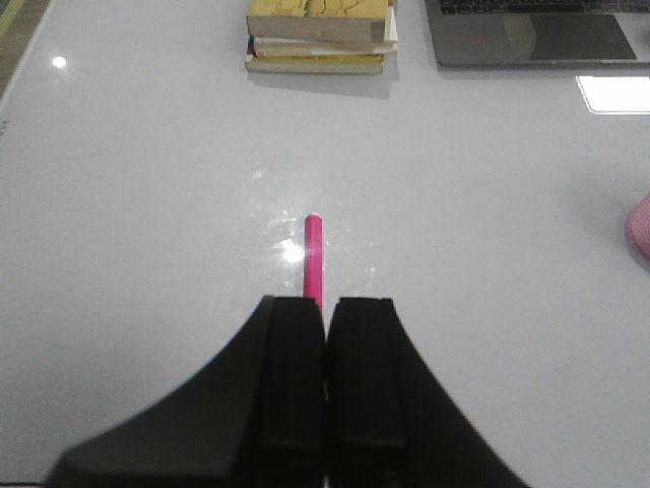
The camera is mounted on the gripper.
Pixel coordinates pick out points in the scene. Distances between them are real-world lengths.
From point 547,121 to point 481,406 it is 303 mm.
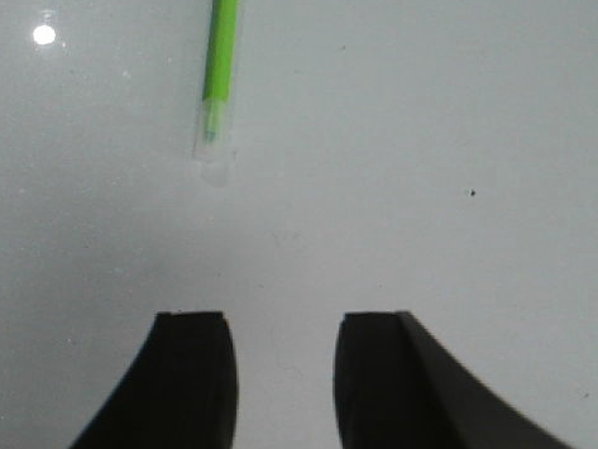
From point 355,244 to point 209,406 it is 288 mm.
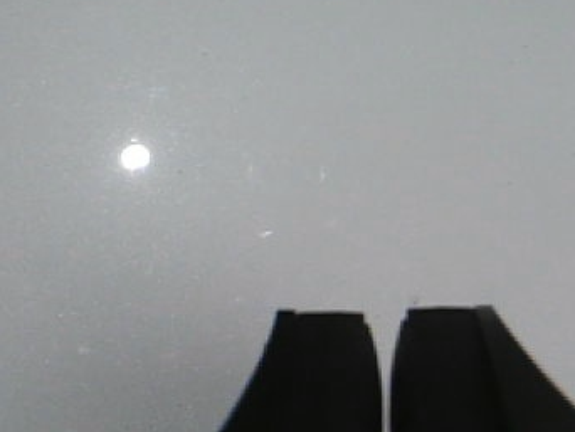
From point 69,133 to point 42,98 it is 22 mm.
